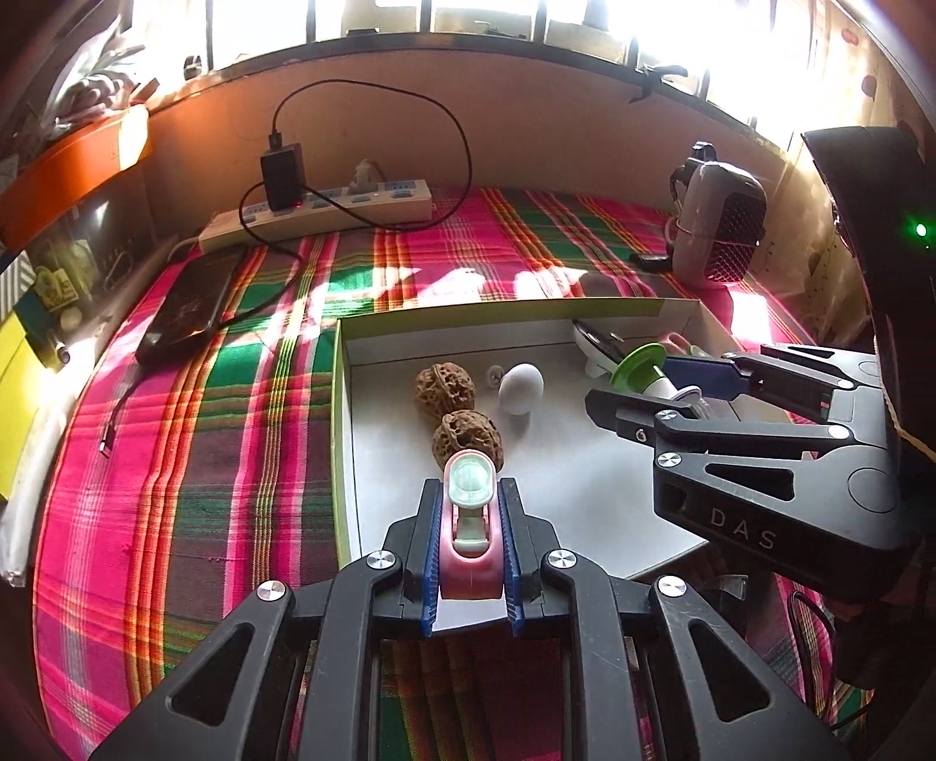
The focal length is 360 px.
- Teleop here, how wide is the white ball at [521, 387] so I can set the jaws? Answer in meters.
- Maybe 0.022 m.
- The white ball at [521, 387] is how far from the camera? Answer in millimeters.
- That's 169 mm.
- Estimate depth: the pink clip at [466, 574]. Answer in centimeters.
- I'd say 9.0 cm.
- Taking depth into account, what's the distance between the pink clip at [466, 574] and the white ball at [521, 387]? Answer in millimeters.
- ~98 mm
